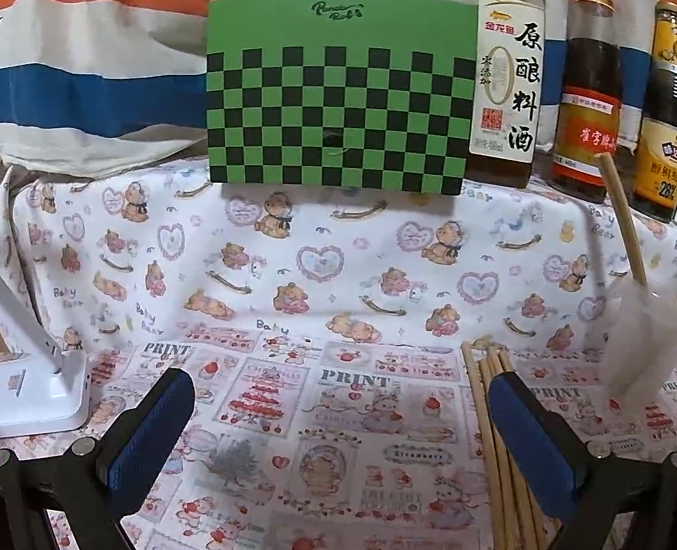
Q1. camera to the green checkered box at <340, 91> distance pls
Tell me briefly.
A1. From the viewpoint of this photo, the green checkered box at <340, 91> is 0.192 m away.

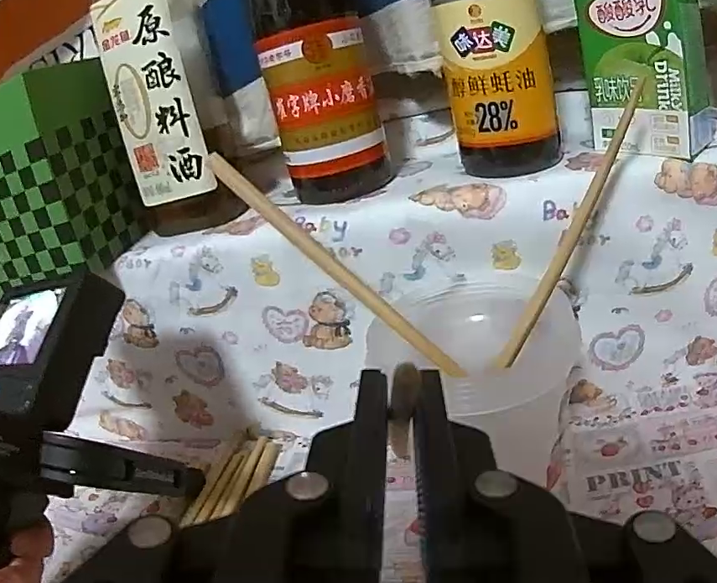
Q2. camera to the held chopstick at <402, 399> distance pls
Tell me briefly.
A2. From the viewpoint of this photo, the held chopstick at <402, 399> is 0.121 m away.

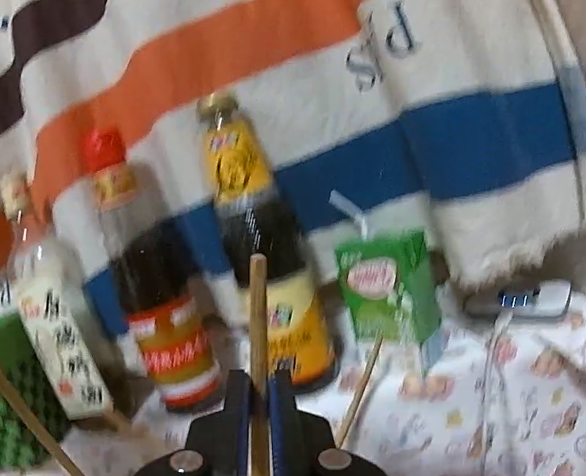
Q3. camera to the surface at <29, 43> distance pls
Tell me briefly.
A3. From the viewpoint of this photo, the surface at <29, 43> is 0.292 m away.

